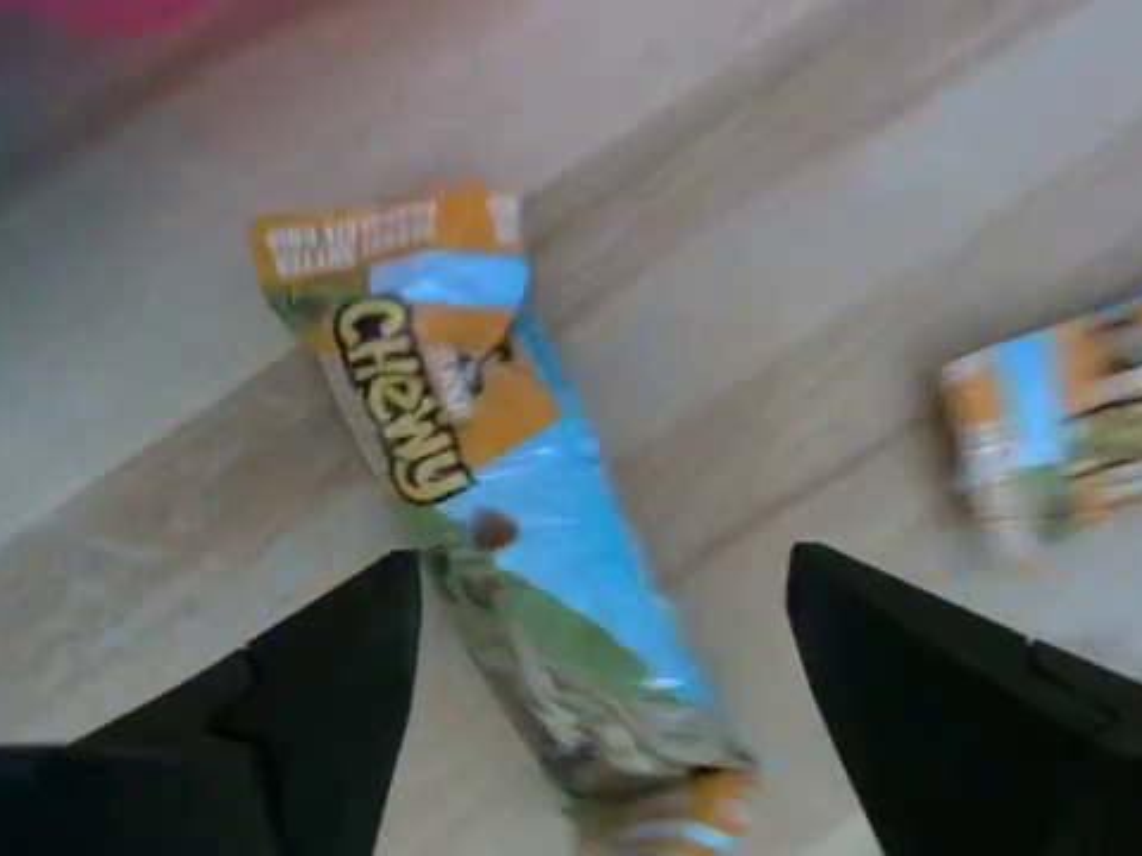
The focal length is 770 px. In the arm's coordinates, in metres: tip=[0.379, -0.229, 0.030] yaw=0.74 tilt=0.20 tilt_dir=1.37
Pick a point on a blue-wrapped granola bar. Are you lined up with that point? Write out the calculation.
Blue-wrapped granola bar: at (488, 476)
Going straight down, the gripper lands at: (585, 545)
Error right in the image ≈ -0.014 m
Error up in the image ≈ 0.011 m
Image right, in the arm's axes = (cos(yaw), sin(yaw)) = (cos(0.74), sin(0.74)) = (0.738, 0.674)
Image up, in the arm's axes = (-sin(yaw), cos(yaw)) = (-0.674, 0.738)
Move = error right · image right + error up · image up = -0.014 · (0.738, 0.674) + 0.011 · (-0.674, 0.738) = (-0.018, -0.001) m
Target = tip + move = (0.379, -0.229) + (-0.018, -0.001) = (0.361, -0.230) m
Distance to move = √((-0.018)² + (-0.001)²) = 0.018 m
Lined up (within 0.02 m)? 0.018 < 0.02, so yes
